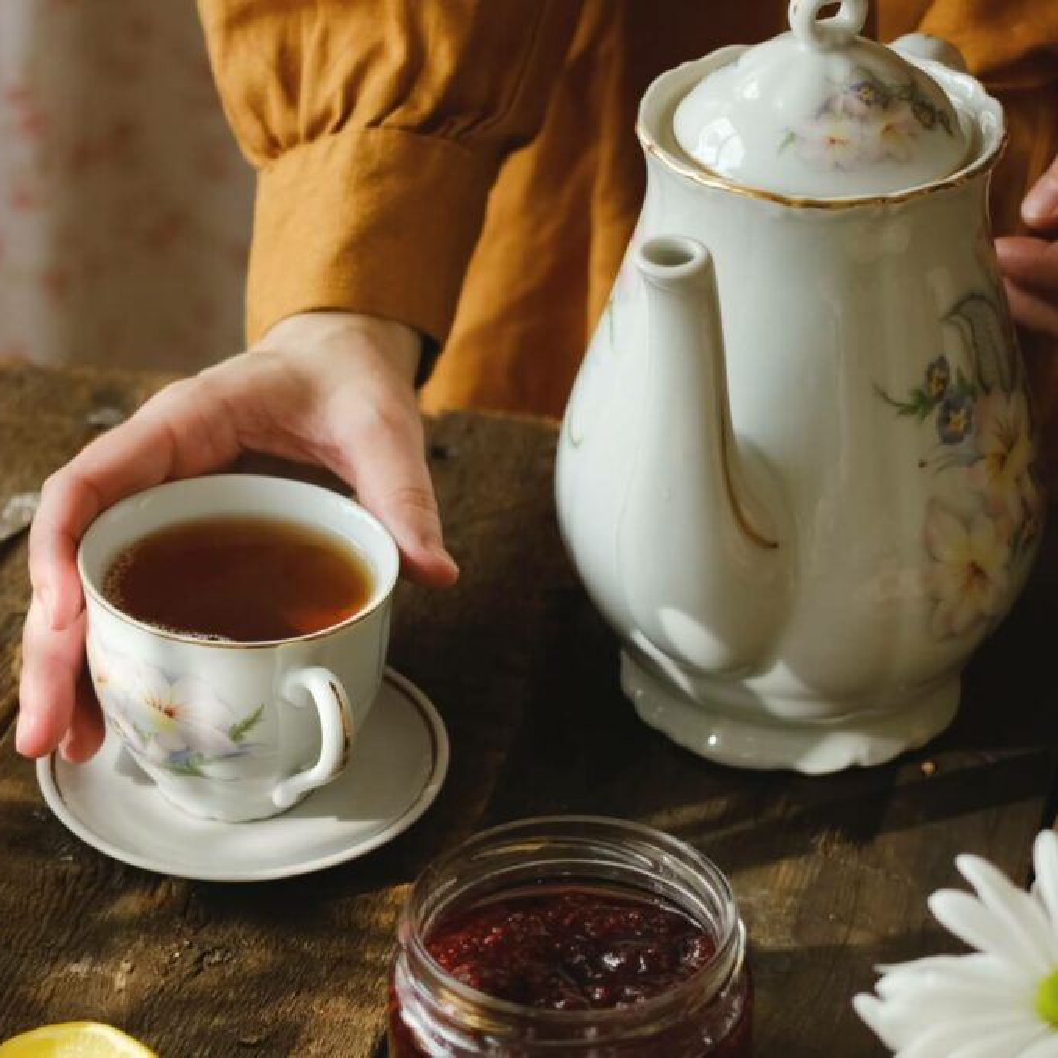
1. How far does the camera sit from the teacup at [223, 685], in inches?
Around 35.0 inches.
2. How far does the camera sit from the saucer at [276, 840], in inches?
Around 36.3 inches.
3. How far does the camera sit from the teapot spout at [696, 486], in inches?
Around 34.7 inches.
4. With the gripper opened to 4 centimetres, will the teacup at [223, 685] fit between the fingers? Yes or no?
No
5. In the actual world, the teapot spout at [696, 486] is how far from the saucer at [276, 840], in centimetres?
About 17.1 centimetres apart.
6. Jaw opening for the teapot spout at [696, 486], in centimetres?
It measures about 4.3 centimetres.
